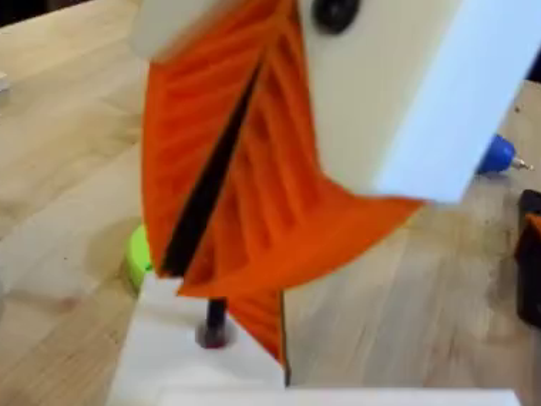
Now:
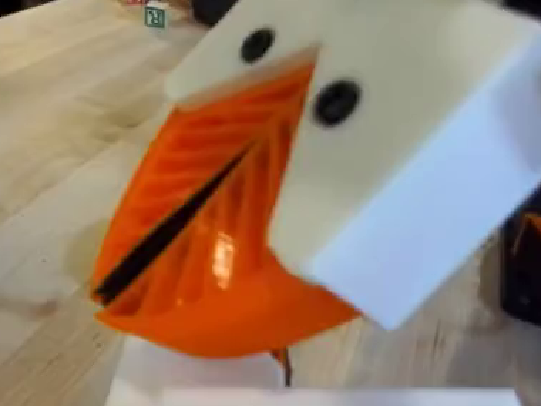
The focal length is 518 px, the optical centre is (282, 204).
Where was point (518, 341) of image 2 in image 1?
[535, 349]
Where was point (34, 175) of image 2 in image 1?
[57, 174]
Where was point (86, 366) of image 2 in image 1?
[104, 362]
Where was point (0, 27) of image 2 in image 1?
[26, 29]
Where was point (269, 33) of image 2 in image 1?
moved
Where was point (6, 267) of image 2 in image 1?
[28, 263]
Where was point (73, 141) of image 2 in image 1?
[95, 142]
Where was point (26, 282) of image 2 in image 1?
[47, 278]
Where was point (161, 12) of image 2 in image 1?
hidden
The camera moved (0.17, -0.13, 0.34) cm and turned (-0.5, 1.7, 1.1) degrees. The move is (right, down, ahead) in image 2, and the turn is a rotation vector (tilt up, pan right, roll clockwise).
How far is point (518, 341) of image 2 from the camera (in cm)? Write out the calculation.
Match in image 1: (535, 349)
Lens distortion: small
Without the rotation = (535, 349) rotated by (0.5, -1.7, -1.1) degrees = (518, 338)
Parallax in y = 338 − 341 = -3 px, too small to triangulate
Depth ≈ 38.8 cm
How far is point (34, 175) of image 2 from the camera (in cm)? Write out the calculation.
Match in image 1: (57, 174)
Lens distortion: small
Without the rotation = (57, 174) rotated by (0.5, -1.7, -1.1) degrees = (38, 174)
Parallax in x = 38 − 34 = 4 px, too small to triangulate
Depth ≈ 45.5 cm
